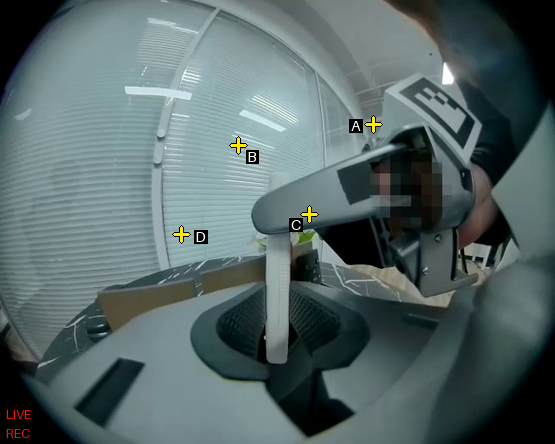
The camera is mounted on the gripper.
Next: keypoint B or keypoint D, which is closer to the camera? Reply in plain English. Keypoint D, I think.
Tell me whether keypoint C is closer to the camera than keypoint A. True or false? True
